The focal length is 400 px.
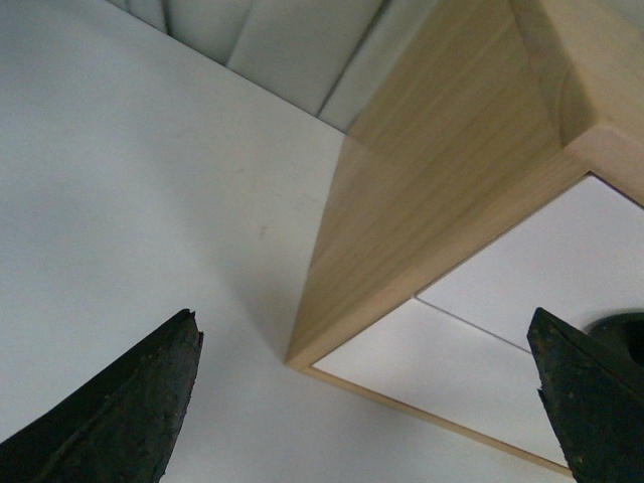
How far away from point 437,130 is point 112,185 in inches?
8.33

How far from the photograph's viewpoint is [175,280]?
0.25 m

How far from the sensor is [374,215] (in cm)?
22.3

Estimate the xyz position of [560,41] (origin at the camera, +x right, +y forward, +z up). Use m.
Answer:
(0.081, 0.134, 0.069)

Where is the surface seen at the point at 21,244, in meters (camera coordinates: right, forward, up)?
(-0.167, 0.222, 0.002)

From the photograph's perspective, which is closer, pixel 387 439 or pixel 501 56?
pixel 501 56

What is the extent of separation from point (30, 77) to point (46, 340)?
0.20 meters

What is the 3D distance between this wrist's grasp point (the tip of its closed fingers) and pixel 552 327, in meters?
0.04

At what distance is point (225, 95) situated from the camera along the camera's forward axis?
14.81 inches

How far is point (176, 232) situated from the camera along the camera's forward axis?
0.27 m

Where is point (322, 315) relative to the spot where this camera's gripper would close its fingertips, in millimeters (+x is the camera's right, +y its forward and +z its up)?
(-10, 128, -20)

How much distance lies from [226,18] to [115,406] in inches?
14.78

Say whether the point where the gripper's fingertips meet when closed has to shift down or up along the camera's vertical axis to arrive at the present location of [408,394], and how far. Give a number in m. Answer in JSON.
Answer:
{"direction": "down", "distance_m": 0.074}

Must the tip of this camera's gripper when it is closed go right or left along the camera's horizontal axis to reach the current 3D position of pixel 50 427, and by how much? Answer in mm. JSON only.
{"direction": "left", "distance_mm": 53}

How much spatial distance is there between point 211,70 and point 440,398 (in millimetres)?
347

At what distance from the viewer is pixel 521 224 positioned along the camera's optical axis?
0.420 feet

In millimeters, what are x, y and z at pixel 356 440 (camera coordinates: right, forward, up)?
(22, 249, -120)

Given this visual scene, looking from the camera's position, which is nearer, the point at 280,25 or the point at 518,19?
the point at 518,19

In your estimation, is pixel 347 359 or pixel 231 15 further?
pixel 231 15

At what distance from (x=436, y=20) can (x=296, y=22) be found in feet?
0.40

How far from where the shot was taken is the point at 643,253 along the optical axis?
127 mm

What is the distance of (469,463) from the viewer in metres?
0.28

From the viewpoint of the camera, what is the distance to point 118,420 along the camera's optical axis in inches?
2.64

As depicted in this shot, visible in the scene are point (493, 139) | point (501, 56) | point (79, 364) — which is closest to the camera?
point (493, 139)

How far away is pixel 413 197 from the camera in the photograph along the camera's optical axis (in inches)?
7.24

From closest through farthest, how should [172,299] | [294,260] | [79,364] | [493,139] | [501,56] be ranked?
[493,139] → [501,56] → [79,364] → [172,299] → [294,260]

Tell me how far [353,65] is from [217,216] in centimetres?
18.9
